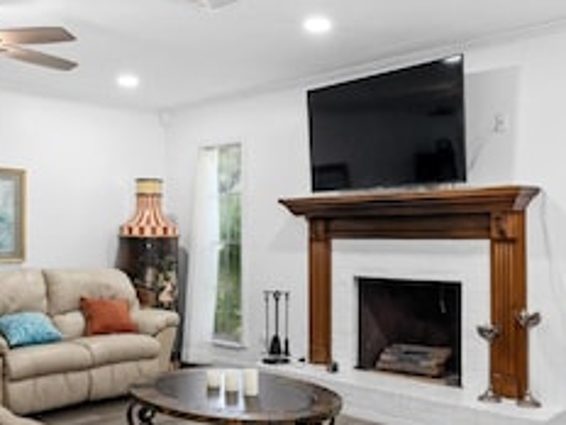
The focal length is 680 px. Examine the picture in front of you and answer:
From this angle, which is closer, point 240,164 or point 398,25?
point 398,25

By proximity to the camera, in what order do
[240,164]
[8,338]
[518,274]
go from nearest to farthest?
[518,274]
[8,338]
[240,164]

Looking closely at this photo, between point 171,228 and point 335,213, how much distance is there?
1.93m

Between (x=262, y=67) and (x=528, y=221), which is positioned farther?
(x=262, y=67)

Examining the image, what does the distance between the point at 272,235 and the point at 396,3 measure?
2649 millimetres

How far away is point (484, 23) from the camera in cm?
430

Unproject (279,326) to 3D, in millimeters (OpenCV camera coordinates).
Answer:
(-25, 1003, 5932)

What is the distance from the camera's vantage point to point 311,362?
5488 millimetres

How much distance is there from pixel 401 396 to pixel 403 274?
893mm

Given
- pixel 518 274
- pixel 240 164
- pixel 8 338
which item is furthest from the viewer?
pixel 240 164

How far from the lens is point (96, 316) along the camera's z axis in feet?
18.5

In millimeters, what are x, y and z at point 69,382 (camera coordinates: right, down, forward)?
(-1570, 1257, 5002)

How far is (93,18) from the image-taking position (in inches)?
166

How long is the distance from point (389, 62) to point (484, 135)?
1.00 m

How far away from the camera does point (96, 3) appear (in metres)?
3.94

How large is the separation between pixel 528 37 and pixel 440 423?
258 centimetres

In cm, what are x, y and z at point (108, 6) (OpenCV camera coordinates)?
(-101, -119, 398)

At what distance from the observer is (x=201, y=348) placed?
665cm

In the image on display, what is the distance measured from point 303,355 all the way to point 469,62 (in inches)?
107

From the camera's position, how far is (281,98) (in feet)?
19.7

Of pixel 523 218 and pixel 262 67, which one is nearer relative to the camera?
pixel 523 218

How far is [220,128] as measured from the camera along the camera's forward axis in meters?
6.56

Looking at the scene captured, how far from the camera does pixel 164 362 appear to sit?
18.7 feet
